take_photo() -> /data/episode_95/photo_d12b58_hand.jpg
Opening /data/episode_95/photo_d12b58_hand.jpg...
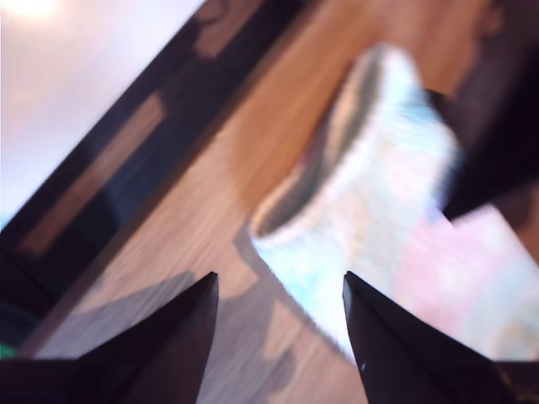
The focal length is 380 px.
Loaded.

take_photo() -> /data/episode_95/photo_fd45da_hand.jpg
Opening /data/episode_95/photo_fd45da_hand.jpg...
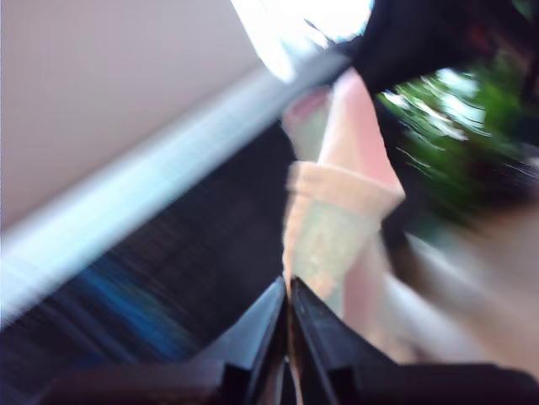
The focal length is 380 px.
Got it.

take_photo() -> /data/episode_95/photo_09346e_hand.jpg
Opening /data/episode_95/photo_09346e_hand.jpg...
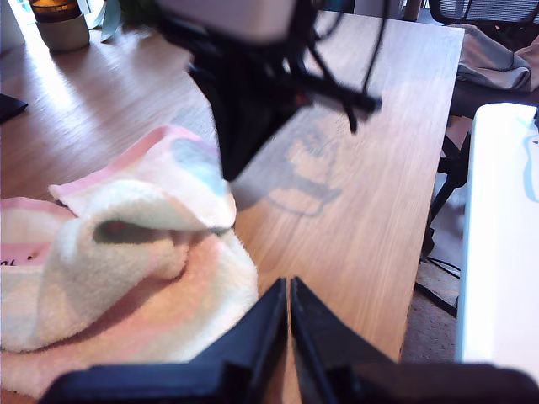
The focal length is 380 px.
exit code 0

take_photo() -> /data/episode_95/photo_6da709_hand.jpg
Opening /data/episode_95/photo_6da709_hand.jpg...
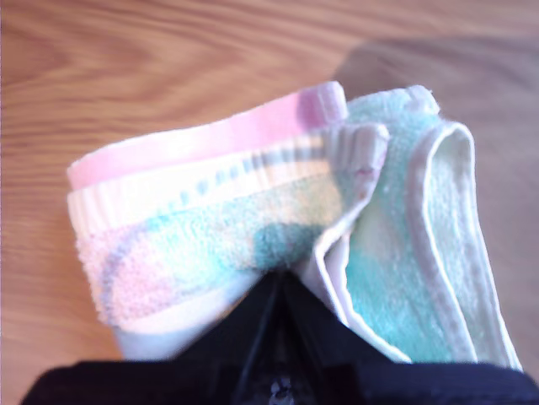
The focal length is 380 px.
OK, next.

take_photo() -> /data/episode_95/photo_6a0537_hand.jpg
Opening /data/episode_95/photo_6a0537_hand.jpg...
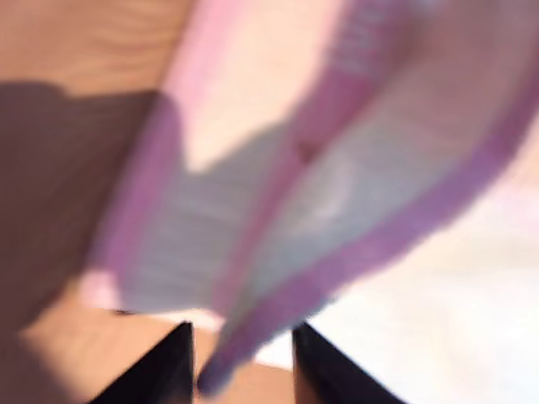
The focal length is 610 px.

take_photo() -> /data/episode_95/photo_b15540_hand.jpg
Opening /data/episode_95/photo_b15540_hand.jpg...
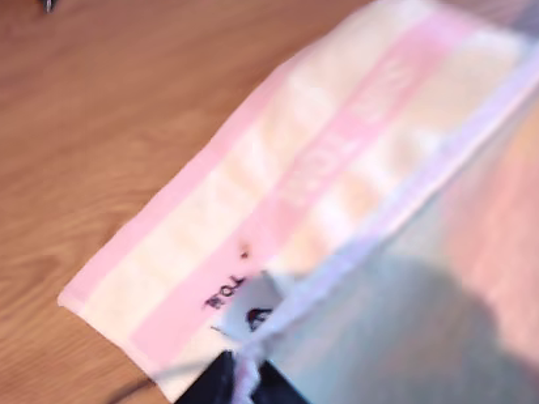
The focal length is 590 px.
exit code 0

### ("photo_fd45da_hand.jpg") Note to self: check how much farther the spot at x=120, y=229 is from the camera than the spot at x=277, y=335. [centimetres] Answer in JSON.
{"estimate_cm": 21.5}

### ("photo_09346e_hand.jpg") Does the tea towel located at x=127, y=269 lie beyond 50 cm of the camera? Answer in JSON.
{"estimate": false}

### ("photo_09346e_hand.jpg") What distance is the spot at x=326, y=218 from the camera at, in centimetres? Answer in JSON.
{"estimate_cm": 30.7}

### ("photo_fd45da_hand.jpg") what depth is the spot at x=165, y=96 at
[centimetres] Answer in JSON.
{"estimate_cm": 42.0}

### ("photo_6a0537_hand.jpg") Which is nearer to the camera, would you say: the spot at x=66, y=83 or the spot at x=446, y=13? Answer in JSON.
{"estimate": "spot at x=66, y=83"}

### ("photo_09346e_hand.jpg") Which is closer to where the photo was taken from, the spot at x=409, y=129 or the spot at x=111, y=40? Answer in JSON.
{"estimate": "spot at x=409, y=129"}

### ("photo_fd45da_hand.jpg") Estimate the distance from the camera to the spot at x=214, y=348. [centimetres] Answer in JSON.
{"estimate_cm": 8.7}

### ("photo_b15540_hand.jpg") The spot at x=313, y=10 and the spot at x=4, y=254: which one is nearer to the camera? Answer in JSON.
{"estimate": "spot at x=4, y=254"}

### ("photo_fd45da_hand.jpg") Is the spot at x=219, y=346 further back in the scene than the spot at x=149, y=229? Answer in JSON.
{"estimate": false}

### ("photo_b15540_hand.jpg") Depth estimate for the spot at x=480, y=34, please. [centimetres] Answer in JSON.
{"estimate_cm": 30.2}

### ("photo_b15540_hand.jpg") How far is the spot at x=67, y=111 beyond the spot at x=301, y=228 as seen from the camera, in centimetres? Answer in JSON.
{"estimate_cm": 4.9}

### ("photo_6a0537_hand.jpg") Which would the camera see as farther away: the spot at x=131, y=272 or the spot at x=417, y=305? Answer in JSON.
{"estimate": "spot at x=417, y=305"}

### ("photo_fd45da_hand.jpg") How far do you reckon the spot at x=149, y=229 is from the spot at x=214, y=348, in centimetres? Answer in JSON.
{"estimate_cm": 25.8}

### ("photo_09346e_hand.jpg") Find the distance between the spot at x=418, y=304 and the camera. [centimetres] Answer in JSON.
{"estimate_cm": 113.4}

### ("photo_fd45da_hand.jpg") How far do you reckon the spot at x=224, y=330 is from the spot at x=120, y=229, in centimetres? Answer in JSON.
{"estimate_cm": 13.4}

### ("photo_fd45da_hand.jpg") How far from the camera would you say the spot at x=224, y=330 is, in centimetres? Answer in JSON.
{"estimate_cm": 36.2}

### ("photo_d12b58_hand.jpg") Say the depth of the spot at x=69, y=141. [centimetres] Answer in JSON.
{"estimate_cm": 12.8}

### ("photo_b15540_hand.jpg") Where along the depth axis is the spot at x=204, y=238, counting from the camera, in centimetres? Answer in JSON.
{"estimate_cm": 26.6}

